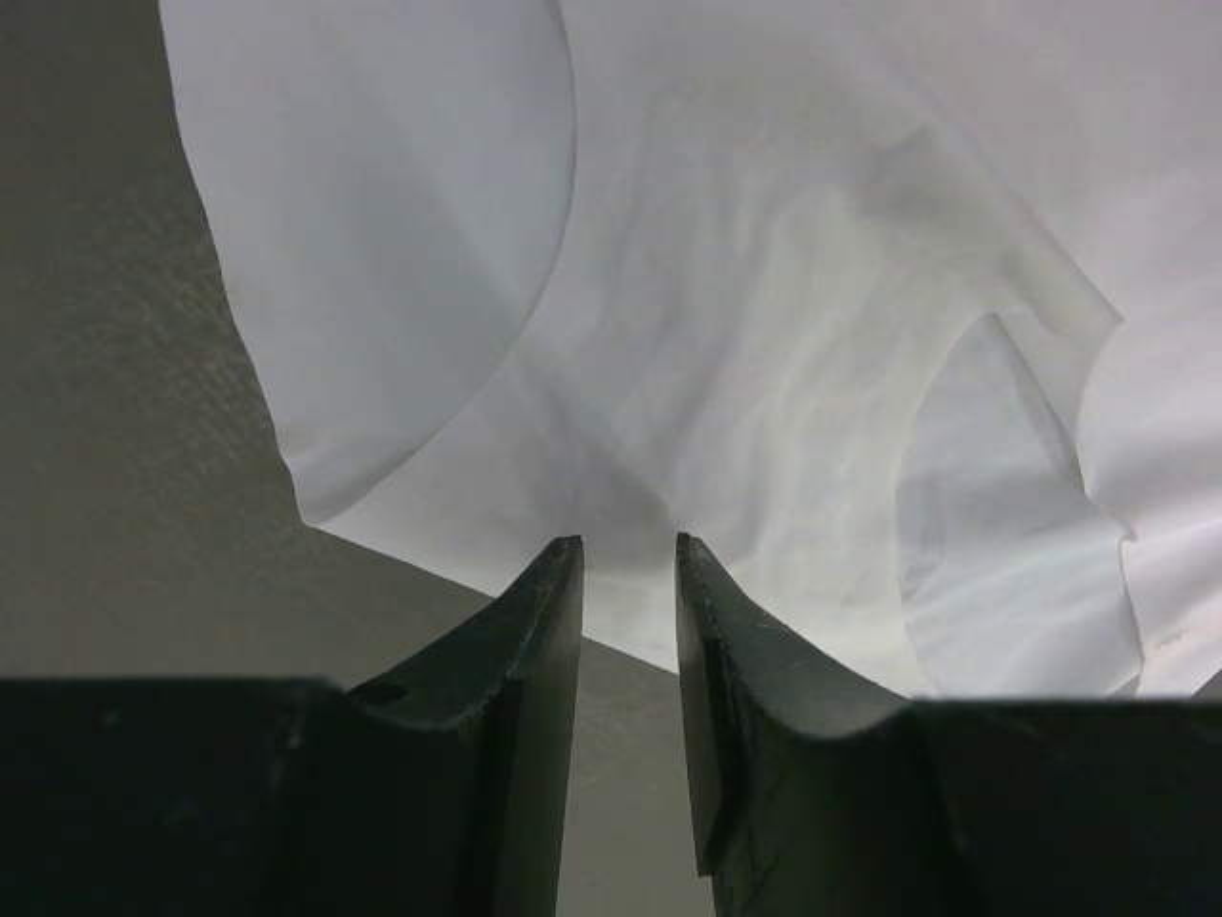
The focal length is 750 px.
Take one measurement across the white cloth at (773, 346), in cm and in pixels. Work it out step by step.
Real span ≈ 16.2 cm
Endpoints: (249, 346), (1098, 346)
Span in pixels = 1098 − 249 = 849 px
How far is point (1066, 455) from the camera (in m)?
0.159
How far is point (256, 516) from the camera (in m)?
0.150
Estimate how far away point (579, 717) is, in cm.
18.6
